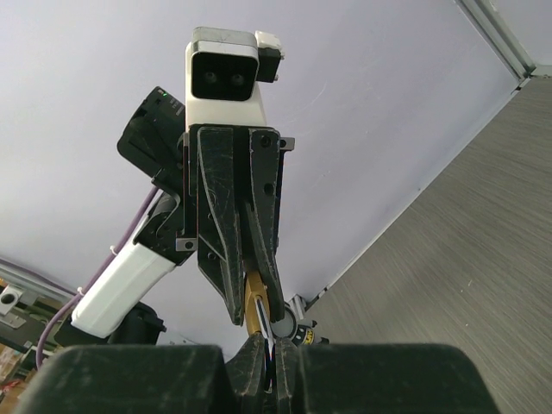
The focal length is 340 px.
point (450, 178) vs point (217, 198) farther ... Point (450, 178)
range point (450, 178) to point (46, 16) ... 69.4 centimetres
point (363, 58) vs point (480, 342) depth delta ... 20.6 centimetres
closer: point (525, 138) or point (229, 71) ... Point (229, 71)
estimated depth of point (46, 16) ... 51.8 centimetres
estimated 3D distance, point (217, 198) to point (229, 71) ... 7.8 centimetres
